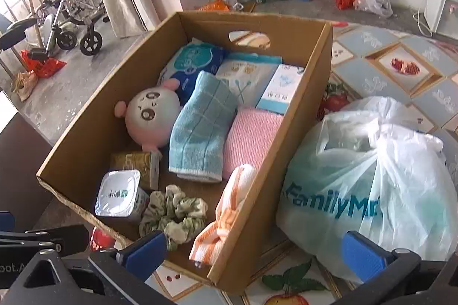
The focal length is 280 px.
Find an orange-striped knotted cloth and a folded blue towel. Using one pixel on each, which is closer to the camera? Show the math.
Orange-striped knotted cloth: pixel (222, 217), depth ≈ 31.6 cm
Folded blue towel: pixel (200, 132), depth ≈ 37.0 cm
Depths: 31.6 < 37.0
Closer to the camera: orange-striped knotted cloth
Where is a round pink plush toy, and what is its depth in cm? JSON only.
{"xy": [151, 115], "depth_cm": 37.6}
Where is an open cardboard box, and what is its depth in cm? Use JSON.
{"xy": [76, 143], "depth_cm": 33.5}
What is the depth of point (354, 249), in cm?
12.1
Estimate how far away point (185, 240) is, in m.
0.330
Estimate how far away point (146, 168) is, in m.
0.367
